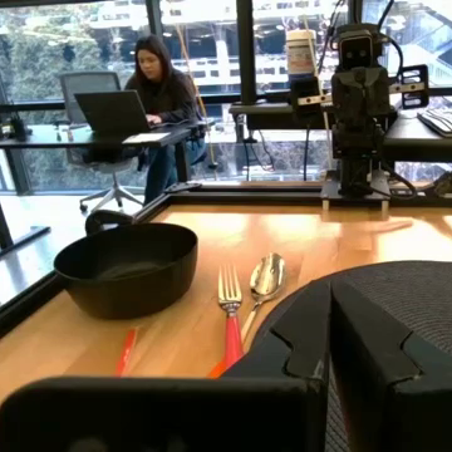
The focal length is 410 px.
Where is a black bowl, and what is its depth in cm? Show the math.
Position in the image: (121, 286)
Opposite edges: (66, 289), (196, 253)
Span in pixels = √((196 - 66)² + (289 - 253)²) = 135 px
Real span ≈ 14.0 cm
Distance from the camera = focal length · real span / span in pixels = 410 · 14.0 / 135 = 42.5 cm
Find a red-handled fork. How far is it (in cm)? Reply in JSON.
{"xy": [229, 294], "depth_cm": 48.0}
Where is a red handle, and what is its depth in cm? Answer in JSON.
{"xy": [232, 322], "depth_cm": 42.5}
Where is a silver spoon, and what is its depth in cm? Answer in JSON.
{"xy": [269, 274], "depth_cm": 50.0}
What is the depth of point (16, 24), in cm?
322.7
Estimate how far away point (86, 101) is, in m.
2.293
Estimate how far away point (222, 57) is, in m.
3.207
